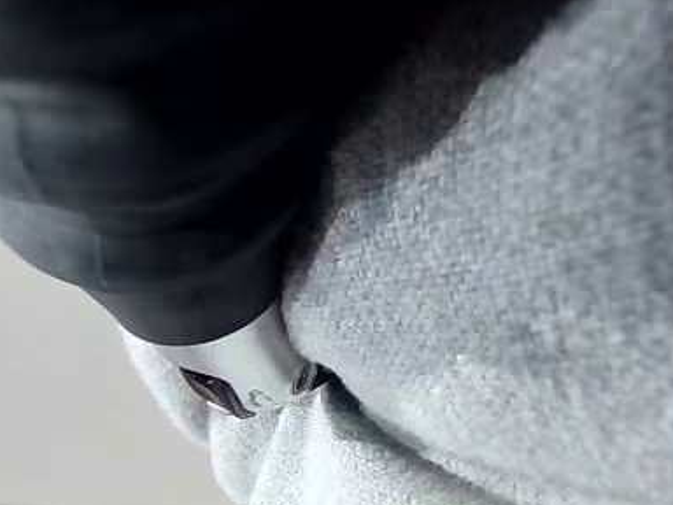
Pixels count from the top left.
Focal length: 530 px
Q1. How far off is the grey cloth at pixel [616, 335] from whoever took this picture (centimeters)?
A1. 5.2 centimeters

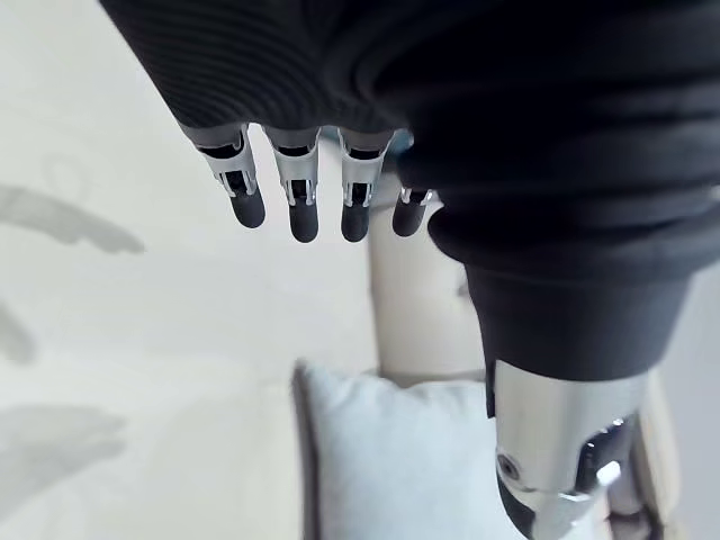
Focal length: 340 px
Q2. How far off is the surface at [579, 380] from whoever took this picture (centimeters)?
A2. 7.1 centimeters

